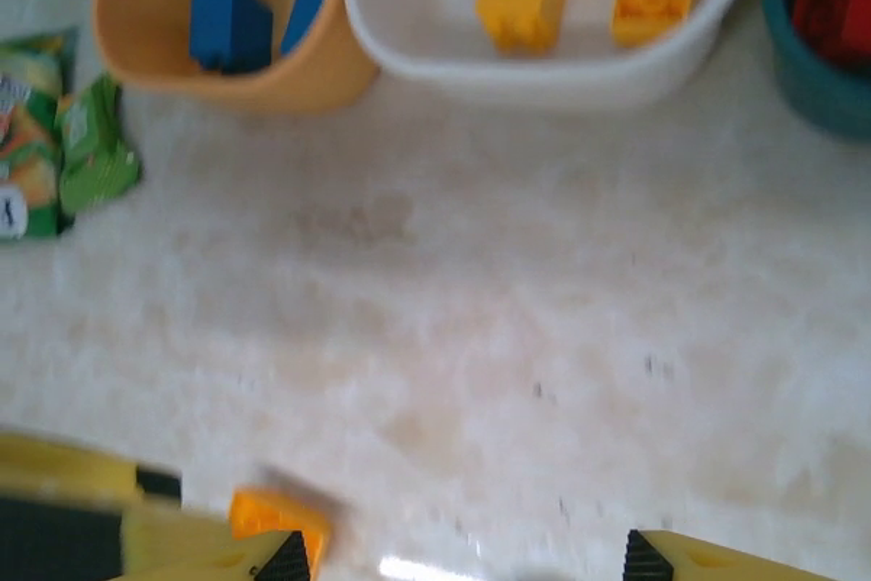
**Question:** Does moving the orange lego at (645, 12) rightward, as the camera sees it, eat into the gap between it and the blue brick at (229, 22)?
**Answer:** No.

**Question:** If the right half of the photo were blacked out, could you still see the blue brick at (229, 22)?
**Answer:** Yes.

